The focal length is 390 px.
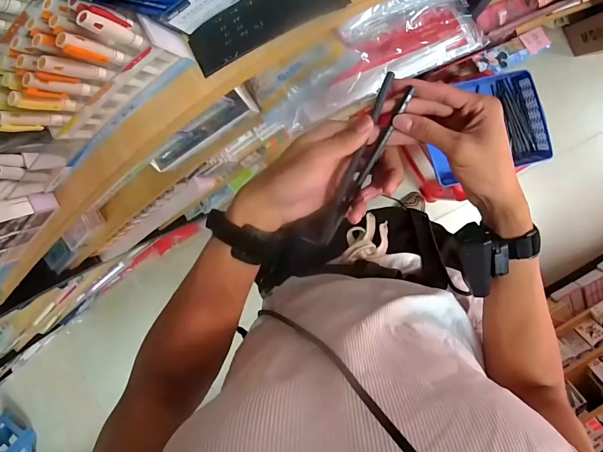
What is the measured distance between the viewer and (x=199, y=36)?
363 millimetres

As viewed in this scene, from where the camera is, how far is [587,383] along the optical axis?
86.0 centimetres

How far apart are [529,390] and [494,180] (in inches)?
8.77

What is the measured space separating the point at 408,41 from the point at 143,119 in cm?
37.9

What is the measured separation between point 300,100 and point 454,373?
17.18 inches

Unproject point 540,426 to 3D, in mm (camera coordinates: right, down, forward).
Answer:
(156, 126, 194)

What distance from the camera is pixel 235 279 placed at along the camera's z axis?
14.73 inches

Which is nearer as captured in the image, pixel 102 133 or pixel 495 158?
pixel 495 158

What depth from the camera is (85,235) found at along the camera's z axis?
624mm

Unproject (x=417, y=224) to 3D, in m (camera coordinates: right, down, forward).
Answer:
(0.175, -0.005, 0.576)

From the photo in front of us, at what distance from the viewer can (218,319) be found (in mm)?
371

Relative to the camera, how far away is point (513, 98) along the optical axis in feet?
2.853

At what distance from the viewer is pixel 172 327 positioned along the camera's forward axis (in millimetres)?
363

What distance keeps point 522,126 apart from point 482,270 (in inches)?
29.75

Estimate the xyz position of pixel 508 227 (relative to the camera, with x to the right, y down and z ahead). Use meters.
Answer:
(0.185, -0.004, 0.318)

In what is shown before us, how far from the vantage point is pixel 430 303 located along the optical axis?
0.380 m

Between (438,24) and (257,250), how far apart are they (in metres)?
0.428

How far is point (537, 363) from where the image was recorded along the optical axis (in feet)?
1.093

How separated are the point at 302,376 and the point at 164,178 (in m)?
0.489
